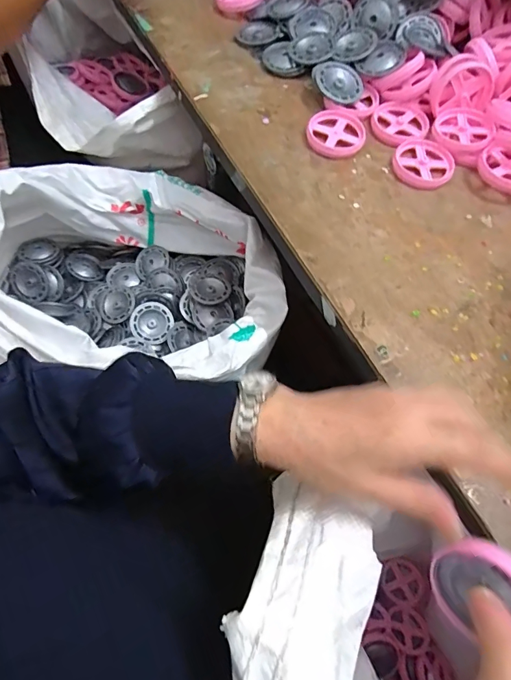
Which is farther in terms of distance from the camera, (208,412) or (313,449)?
(208,412)

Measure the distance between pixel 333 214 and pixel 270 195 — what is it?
0.068 meters

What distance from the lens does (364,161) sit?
1.479 ft

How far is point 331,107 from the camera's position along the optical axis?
0.471 m

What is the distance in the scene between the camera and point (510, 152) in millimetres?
445

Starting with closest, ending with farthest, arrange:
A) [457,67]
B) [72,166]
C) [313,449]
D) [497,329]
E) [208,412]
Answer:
1. [313,449]
2. [208,412]
3. [497,329]
4. [457,67]
5. [72,166]

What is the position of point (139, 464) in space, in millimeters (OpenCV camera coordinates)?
(-83, 89, 292)

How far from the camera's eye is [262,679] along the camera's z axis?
21.4cm

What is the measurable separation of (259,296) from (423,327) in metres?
0.188

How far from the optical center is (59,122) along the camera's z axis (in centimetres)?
60.1

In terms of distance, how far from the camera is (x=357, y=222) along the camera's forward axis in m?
0.411

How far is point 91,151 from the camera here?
58.1 cm

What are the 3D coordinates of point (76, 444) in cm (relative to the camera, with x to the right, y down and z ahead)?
(-12.5, 7.4, 28.7)

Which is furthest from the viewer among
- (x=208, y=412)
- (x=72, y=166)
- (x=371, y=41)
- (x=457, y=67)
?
(x=72, y=166)

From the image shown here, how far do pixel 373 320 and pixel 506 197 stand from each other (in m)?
0.226

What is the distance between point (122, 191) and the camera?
0.590 metres

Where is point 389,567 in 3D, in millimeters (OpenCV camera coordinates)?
(216, 368, 659)

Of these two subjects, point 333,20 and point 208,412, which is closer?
point 208,412

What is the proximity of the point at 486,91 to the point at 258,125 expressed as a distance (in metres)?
0.265

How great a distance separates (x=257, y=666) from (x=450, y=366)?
0.843 feet

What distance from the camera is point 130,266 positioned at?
63.3 centimetres

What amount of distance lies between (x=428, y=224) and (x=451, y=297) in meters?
0.086

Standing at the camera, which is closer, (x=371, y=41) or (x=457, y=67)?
(x=457, y=67)
